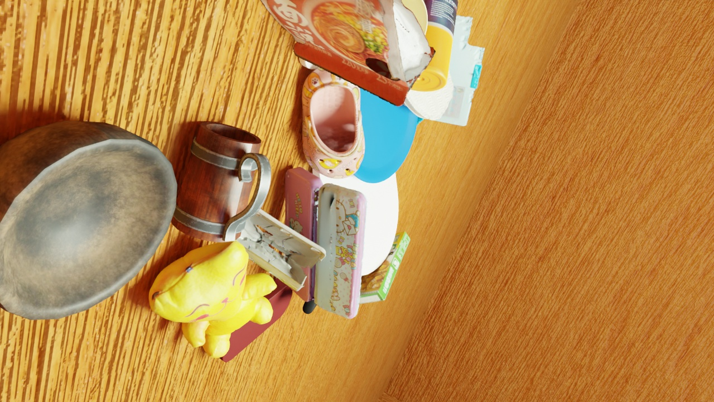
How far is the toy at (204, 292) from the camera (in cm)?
67.3
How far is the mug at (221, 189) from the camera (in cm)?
54.9
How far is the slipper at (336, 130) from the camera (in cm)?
71.7
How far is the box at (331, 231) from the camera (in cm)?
76.5
